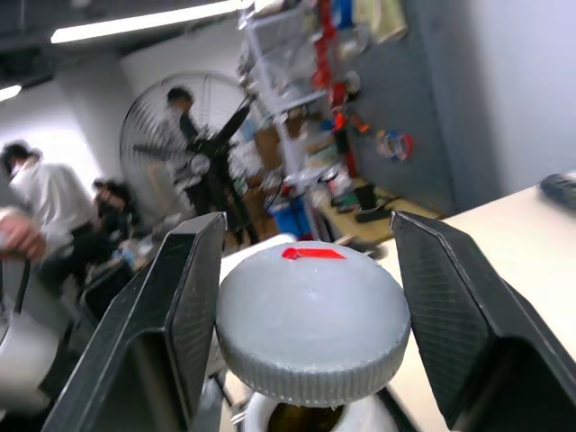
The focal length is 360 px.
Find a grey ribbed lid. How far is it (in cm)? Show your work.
Position in the image: (312, 330)
Endpoints: (217, 324), (409, 324)
Apparent size = 409 - 217 = 192 px
Real size ~ 4.5 cm
Depth = focal length * real size / apparent size = 360 * 4.5 / 192 = 8.4 cm
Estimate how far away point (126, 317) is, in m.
0.06
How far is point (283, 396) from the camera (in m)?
0.07
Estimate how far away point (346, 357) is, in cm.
7.3
